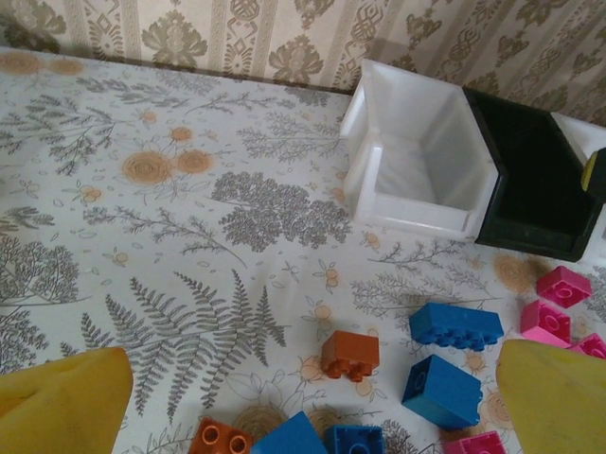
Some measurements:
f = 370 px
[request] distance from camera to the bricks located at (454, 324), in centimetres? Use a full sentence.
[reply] The bricks located at (454, 324) appears at a camera distance of 27.9 centimetres.
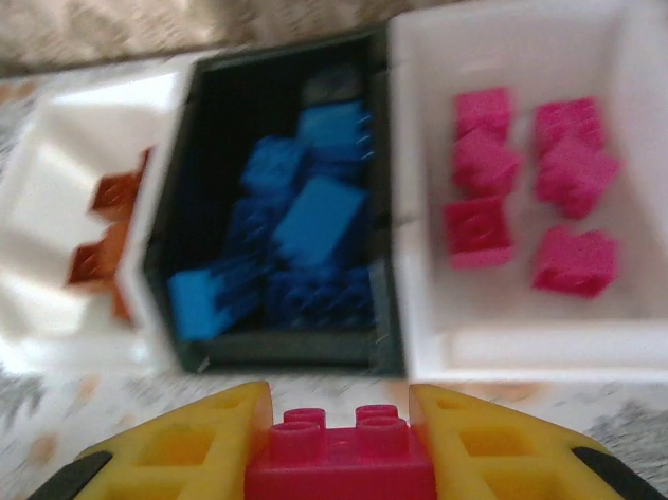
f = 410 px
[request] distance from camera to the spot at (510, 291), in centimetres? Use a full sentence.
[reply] The spot at (510, 291) appears at a camera distance of 21.9 centimetres.
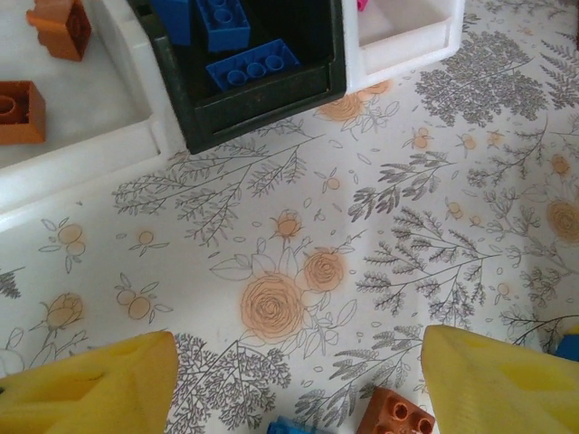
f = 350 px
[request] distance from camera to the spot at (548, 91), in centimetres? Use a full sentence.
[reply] The spot at (548, 91) appears at a camera distance of 34.7 centimetres.
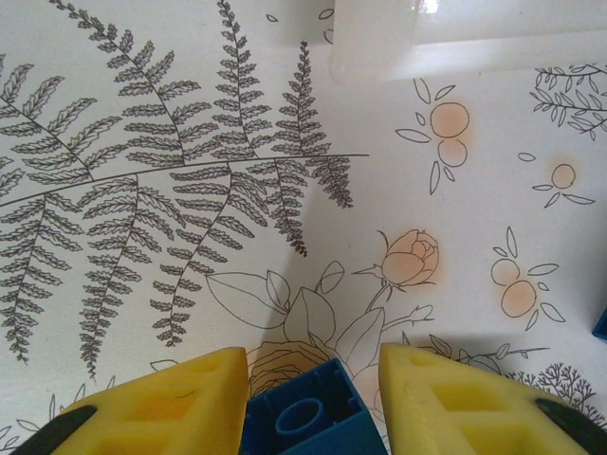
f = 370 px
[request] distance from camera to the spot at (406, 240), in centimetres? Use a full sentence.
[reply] The spot at (406, 240) appears at a camera distance of 11.3 centimetres.
